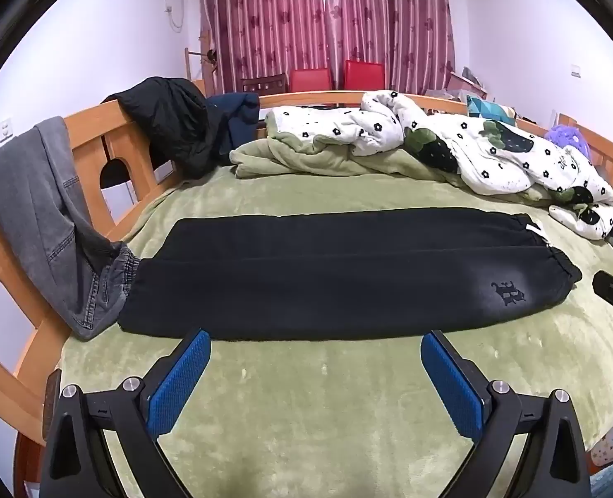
Question: how much behind the point at (177, 314) is the point at (285, 189)
Answer: roughly 36.8 cm

Question: Give me the depth of the point at (283, 186).
Answer: roughly 74.5 cm

Question: How much more distant than the point at (495, 371) is the point at (269, 185)?
Answer: roughly 51.6 cm

Question: I'm wondering how far the point at (285, 189) is from the point at (515, 235).
Answer: roughly 63.1 cm

